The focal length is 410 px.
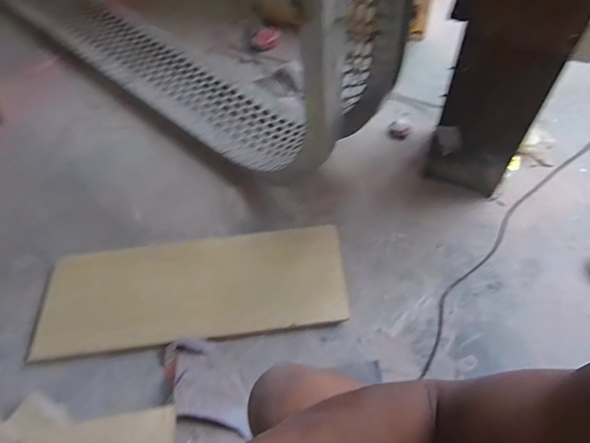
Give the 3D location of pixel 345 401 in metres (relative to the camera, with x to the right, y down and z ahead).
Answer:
(0.041, 0.145, 0.328)

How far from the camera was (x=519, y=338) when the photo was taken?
87.1cm

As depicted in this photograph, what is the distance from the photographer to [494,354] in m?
0.856

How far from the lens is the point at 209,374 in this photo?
0.864m

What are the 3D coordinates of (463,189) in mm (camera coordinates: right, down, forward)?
(446, -85, 1041)

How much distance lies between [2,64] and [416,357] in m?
1.304

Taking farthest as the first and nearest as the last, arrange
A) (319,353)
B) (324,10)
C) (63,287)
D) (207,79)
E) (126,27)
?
(126,27), (207,79), (63,287), (319,353), (324,10)

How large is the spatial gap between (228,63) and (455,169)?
780 mm

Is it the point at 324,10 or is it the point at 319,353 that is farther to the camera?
the point at 319,353

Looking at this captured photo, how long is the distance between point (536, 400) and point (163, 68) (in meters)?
1.355

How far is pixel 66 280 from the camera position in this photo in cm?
99.6

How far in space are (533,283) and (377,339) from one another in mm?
393

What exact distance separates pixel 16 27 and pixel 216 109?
0.799 metres

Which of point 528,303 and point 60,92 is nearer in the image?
point 528,303

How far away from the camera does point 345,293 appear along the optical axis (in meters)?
0.911

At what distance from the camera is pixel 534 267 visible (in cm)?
91.4

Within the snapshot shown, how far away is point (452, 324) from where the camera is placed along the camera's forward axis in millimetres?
889

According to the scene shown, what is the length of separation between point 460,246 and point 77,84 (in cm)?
113.6

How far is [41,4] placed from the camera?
1530 millimetres

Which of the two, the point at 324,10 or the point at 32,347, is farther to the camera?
the point at 32,347

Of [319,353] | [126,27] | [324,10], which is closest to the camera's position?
[324,10]

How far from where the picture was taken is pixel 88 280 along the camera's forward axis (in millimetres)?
1020

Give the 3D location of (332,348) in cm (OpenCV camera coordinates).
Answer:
(8.3, 27.4, 88.0)
